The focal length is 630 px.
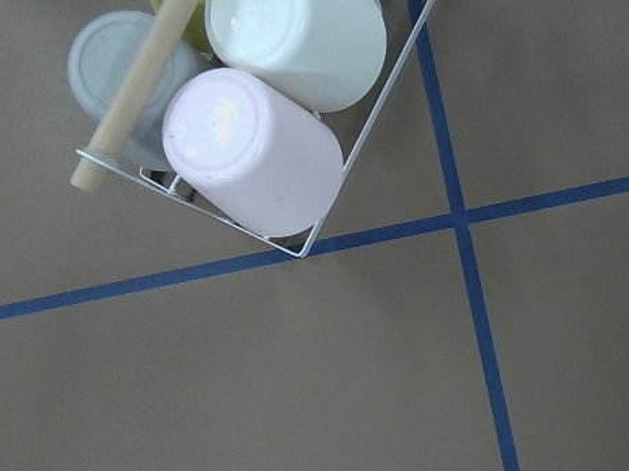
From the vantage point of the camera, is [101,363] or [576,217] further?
[101,363]

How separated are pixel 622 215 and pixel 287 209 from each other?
0.23 meters

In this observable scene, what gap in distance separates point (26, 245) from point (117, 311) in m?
0.09

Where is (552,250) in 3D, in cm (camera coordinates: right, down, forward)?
(15.8, 1.0, 41.1)

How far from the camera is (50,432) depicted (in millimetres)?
468

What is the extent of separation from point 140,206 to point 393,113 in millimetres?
195

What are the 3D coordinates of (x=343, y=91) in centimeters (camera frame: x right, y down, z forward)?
(1.6, -7.8, 34.6)

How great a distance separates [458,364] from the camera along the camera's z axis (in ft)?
1.36

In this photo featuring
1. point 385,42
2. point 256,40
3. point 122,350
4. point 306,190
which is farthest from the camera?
point 122,350

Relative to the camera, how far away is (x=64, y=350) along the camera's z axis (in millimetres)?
473

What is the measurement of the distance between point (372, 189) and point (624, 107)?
0.582 feet

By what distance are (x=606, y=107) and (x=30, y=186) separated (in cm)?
41.9

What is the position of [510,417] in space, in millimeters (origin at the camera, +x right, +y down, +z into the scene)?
(129, 120, 405)

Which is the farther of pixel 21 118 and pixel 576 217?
pixel 21 118

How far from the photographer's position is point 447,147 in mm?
434

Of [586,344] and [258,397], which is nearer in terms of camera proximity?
[586,344]

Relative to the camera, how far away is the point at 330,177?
0.34 meters

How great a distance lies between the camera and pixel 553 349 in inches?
15.91

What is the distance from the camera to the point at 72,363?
47.0 cm

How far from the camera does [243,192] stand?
30.2 centimetres

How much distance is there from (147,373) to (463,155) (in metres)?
0.27

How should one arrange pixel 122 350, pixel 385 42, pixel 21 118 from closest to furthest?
1. pixel 385 42
2. pixel 122 350
3. pixel 21 118

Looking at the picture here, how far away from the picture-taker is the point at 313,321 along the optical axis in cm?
43.8
